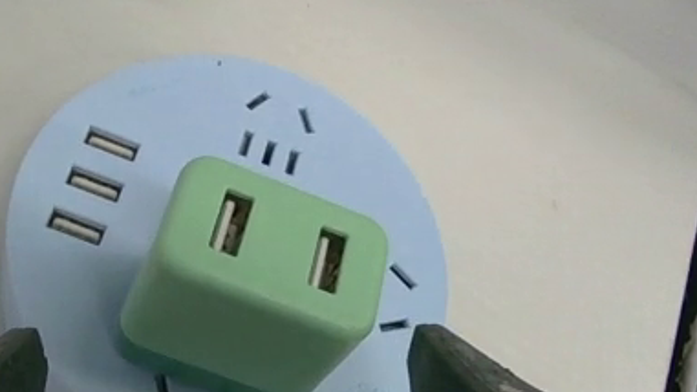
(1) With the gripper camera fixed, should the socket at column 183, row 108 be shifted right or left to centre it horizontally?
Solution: right
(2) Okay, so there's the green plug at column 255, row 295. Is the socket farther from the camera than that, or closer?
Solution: farther
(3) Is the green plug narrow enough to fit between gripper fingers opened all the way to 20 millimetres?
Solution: nope
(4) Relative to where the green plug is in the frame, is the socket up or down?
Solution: up
